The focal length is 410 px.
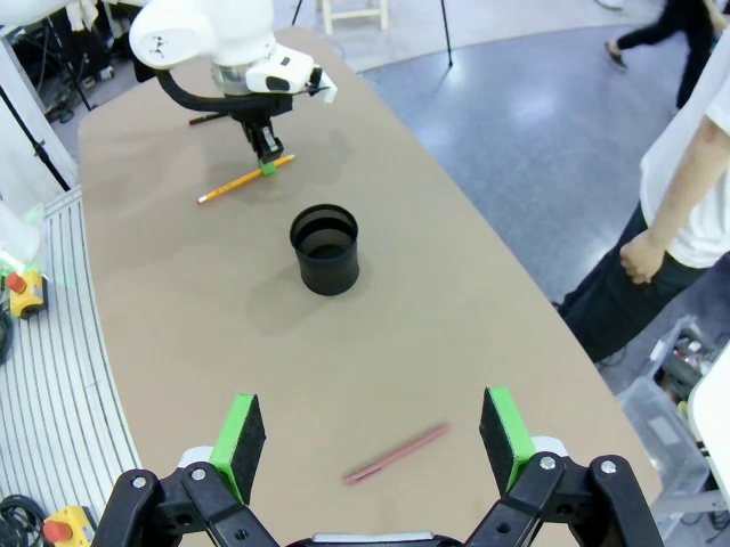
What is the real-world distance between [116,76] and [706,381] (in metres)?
3.35

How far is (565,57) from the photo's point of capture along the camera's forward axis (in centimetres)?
242.7

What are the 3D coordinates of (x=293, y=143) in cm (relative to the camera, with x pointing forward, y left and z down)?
(69.0, 12.5, -24.6)

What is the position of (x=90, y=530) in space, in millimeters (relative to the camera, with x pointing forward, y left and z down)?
(481, 448, 402)

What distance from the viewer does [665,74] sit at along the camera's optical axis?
2.47m

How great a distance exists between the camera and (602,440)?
46.4 centimetres

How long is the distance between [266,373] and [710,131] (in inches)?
29.50

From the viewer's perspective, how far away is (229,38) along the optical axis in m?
0.41

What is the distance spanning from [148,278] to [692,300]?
2.17m

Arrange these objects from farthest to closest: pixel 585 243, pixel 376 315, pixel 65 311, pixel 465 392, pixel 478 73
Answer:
pixel 478 73 > pixel 585 243 > pixel 65 311 > pixel 376 315 > pixel 465 392

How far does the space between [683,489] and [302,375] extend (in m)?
1.58

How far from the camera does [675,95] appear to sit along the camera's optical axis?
234.2 cm

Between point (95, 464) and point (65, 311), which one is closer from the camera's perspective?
point (95, 464)

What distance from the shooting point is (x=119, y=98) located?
78.1cm

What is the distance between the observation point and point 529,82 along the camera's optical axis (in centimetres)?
224.6

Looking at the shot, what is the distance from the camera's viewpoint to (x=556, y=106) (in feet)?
7.05

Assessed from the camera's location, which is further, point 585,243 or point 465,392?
point 585,243

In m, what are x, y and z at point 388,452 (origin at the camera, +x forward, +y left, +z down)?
(0.469, -0.028, 0.203)

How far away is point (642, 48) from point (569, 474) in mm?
4104

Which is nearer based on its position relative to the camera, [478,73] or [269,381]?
[269,381]

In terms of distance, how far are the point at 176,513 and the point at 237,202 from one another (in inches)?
23.32

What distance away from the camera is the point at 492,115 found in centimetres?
208.4

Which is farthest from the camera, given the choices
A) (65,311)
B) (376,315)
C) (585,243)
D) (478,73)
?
(478,73)
